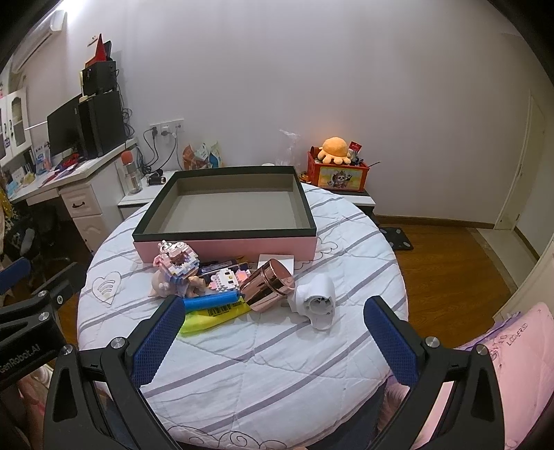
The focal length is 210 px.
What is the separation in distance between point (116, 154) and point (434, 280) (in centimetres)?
218.4

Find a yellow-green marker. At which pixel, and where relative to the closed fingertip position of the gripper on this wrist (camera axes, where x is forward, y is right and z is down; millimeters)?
[211, 316], offset (107, -74, 57)

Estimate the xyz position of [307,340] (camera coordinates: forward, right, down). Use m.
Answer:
(0.224, 0.040, 0.118)

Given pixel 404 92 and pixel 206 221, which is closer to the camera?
pixel 206 221

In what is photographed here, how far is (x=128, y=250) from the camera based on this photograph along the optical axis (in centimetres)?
32.9

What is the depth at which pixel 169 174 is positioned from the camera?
4.034ft

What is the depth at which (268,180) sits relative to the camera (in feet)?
1.58

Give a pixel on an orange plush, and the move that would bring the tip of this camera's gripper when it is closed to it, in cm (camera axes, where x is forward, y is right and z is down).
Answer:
(334,149), offset (93.0, 33.1, -51.3)

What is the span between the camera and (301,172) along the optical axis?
1.32 meters

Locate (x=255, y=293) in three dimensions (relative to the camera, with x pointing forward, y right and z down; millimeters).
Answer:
(239, -20, 64)

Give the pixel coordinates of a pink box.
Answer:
(225, 247)

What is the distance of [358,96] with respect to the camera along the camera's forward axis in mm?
1007

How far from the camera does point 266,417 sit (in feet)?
0.51

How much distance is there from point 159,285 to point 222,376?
0.458 feet

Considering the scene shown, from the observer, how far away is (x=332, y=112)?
1.08 metres

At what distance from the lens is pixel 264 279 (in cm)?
23.5

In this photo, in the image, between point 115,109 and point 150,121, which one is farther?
point 150,121

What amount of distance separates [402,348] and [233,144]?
1330 millimetres

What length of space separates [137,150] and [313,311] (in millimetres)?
1487
